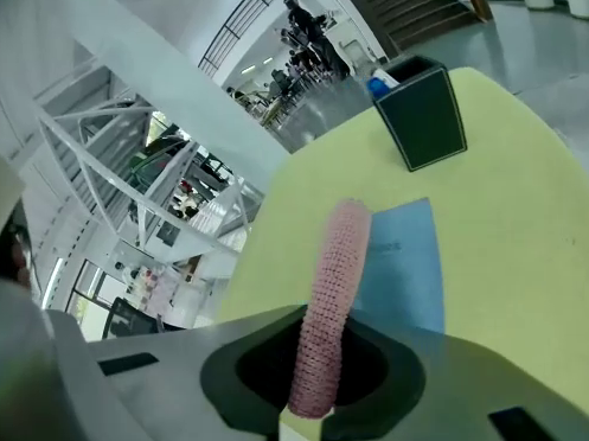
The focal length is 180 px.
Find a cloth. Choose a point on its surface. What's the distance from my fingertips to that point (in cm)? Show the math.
Where the fingertips would meet: pixel (307, 303), depth ≈ 10.7 cm
Cloth: pixel (340, 257), depth ≈ 9.2 cm
Ahead = object depth - fingertip depth = 9.2 - 10.7 = -1.5 cm
Right of the fingertips ≈ 1.9 cm
Down from the fingertips ≈ -3.3 cm
Distance = √(ahead² + right² + down²) = √((-1.5)² + 1.9² + (-3.3)²) = 4.1 cm
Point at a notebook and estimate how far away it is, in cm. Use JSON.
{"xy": [405, 266], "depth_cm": 16.1}
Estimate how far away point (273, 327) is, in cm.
7.1
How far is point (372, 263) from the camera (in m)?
0.19
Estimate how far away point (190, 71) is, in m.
0.66
